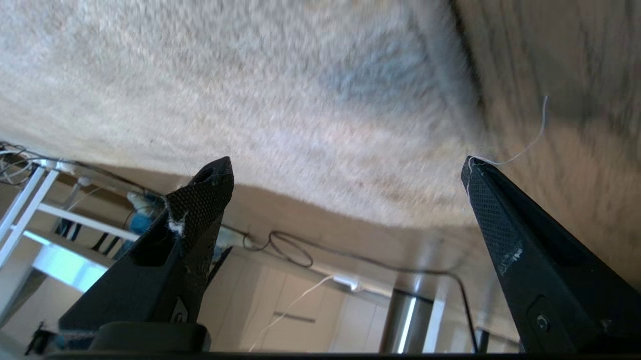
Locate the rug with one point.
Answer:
[250,90]

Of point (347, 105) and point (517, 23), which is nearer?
point (517, 23)

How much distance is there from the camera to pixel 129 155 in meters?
0.539

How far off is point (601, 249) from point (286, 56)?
0.274 m

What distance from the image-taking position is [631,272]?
27.2 centimetres

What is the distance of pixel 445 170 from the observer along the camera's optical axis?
19.8 centimetres

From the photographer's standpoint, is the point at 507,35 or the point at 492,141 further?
the point at 492,141

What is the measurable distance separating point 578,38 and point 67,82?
35.6cm

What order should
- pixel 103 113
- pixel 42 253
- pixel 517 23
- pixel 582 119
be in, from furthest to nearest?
1. pixel 42 253
2. pixel 103 113
3. pixel 582 119
4. pixel 517 23

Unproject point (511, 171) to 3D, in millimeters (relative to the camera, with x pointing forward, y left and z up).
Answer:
(177, -105, 9)

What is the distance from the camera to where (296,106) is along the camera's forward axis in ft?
0.598

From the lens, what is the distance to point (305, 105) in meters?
0.178

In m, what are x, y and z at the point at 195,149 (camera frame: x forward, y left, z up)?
(0.349, 0.137, 0.042)

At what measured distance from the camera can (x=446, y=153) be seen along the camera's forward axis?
180mm

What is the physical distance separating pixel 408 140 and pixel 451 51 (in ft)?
0.231

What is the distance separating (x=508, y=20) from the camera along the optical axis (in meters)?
0.096

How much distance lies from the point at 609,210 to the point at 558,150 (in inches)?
3.06

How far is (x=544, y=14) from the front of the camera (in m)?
0.092
